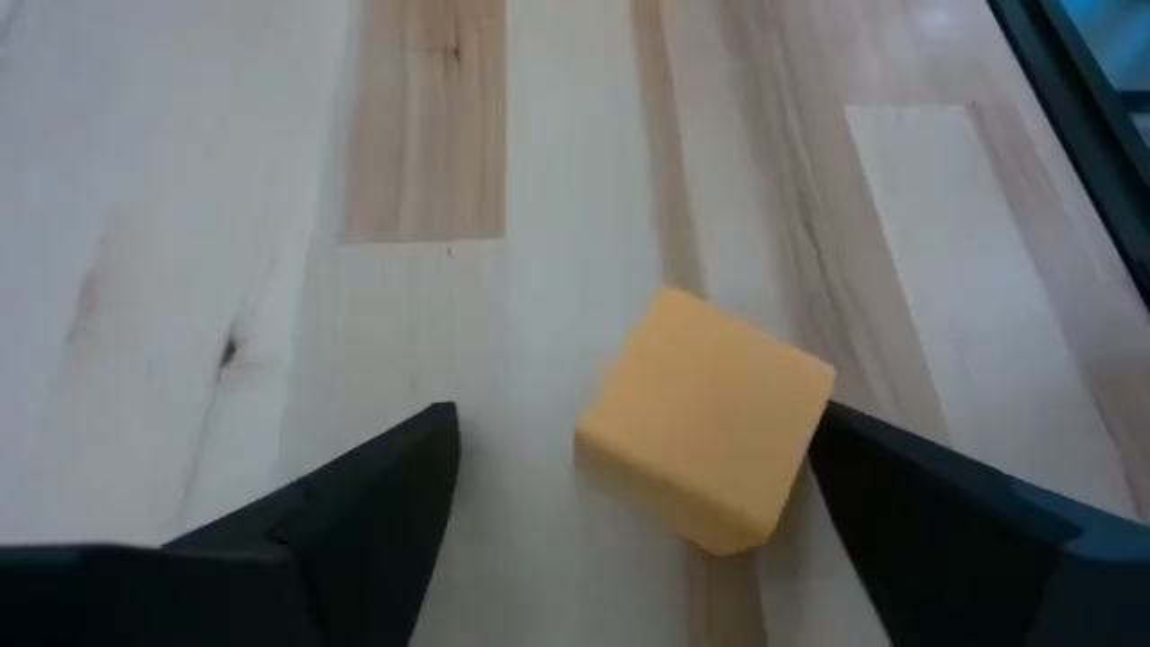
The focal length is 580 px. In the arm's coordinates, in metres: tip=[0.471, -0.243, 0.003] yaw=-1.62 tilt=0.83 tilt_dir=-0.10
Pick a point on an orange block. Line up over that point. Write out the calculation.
Orange block: pixel (701, 421)
Where the gripper would land: (634, 431)
Offset right in the image: about 0.006 m
Offset up in the image: about -0.007 m
Image right, in the arm's axes = (cos(yaw), sin(yaw)) = (cos(-1.62), sin(-1.62)) = (-0.049, -0.999)
Image up, in the arm's axes = (-sin(yaw), cos(yaw)) = (0.999, -0.049)
Move = offset right * image right + offset up * image up = 0.006 * (-0.049, -0.999) + (-0.007) * (0.999, -0.049) = (-0.007, -0.006) m
Target = tip + move = (0.471, -0.243) + (-0.007, -0.006) = (0.464, -0.249) m
Distance to move = sqrt((-0.007)^2 + (-0.006)^2) = 0.009 m
Lined up before moving (within 0.02 m)? 0.009 < 0.02, so yes
